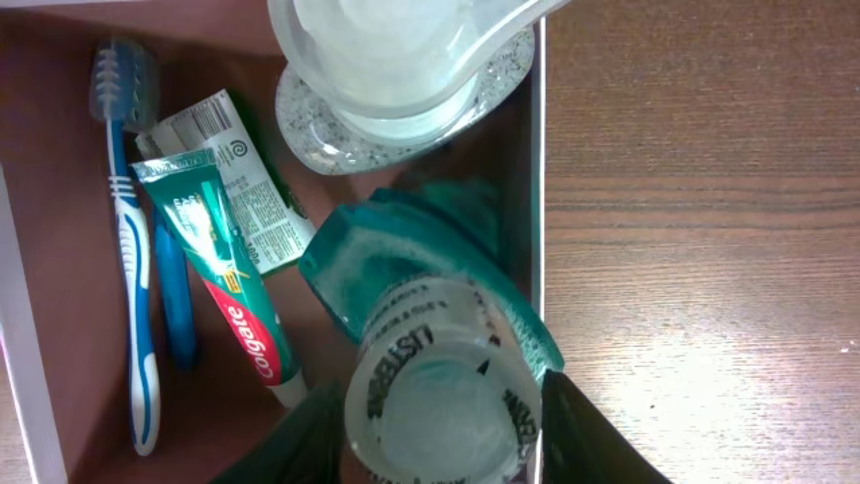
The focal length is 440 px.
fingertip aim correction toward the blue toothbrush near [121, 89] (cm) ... 12.9 left; 5.4 up
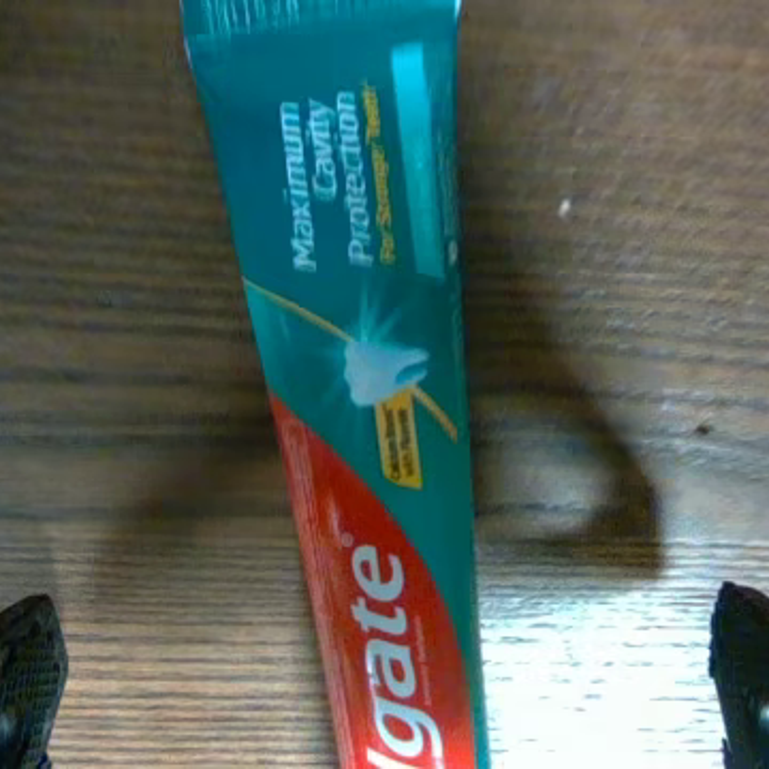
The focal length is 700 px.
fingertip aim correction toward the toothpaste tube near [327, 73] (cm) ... 0.4 left; 7.0 up
